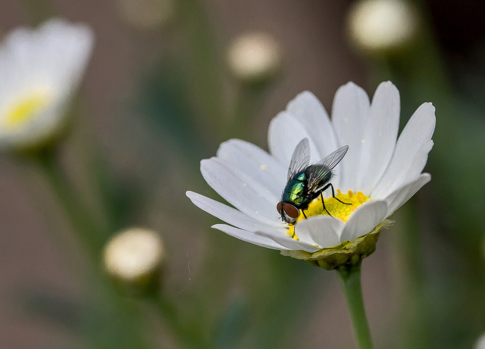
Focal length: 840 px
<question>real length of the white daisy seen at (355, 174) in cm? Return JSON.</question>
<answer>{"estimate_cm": 3}</answer>
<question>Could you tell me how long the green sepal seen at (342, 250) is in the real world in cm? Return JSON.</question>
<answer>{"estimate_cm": 1}</answer>
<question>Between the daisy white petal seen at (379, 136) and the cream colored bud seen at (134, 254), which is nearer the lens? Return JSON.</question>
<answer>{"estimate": "daisy white petal"}</answer>
